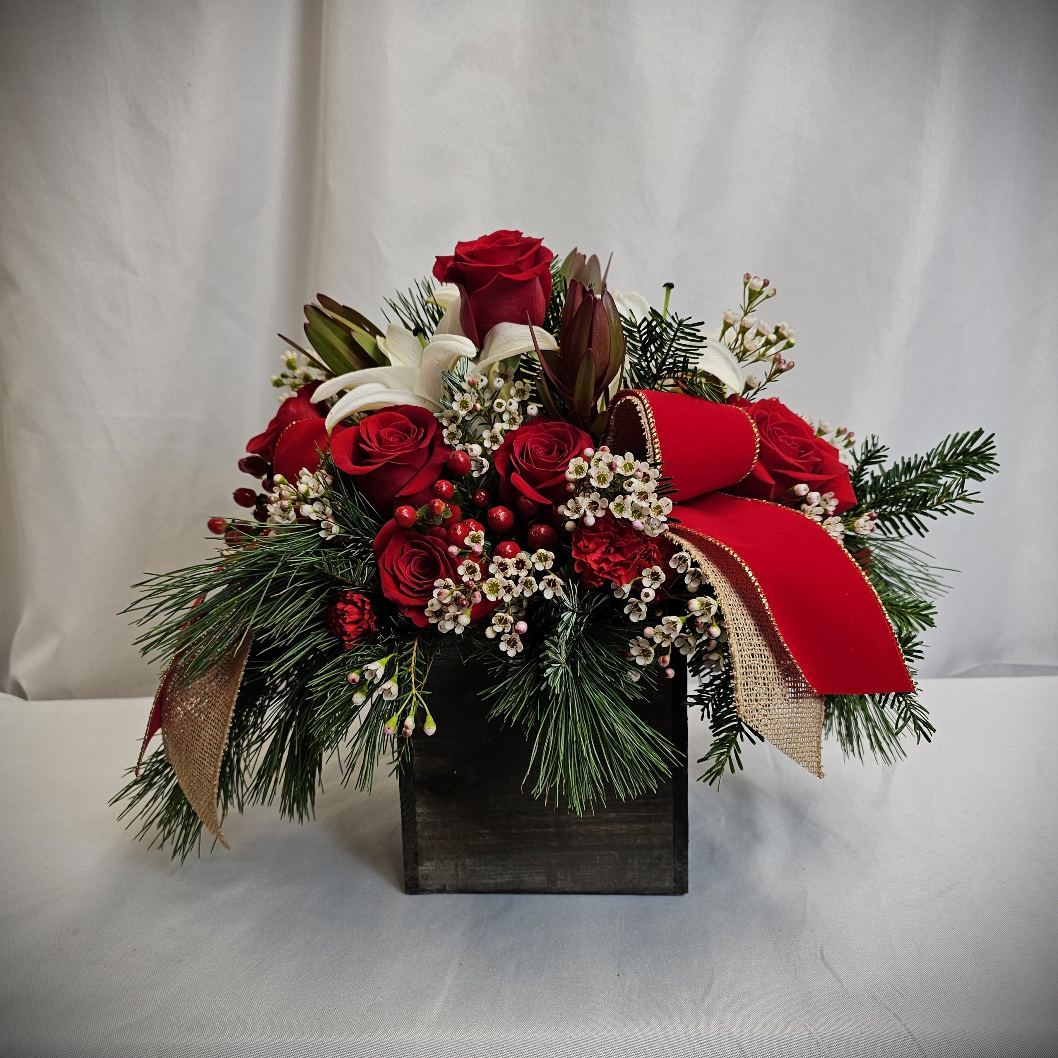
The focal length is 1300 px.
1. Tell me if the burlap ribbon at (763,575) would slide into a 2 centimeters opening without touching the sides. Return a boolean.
false
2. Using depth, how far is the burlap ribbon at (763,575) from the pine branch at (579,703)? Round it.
approximately 10 centimeters
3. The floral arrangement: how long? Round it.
approximately 40 centimeters
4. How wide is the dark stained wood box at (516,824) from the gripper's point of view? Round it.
approximately 14 centimeters
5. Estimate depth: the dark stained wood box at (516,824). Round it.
approximately 64 centimeters
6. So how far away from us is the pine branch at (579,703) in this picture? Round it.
approximately 57 centimeters
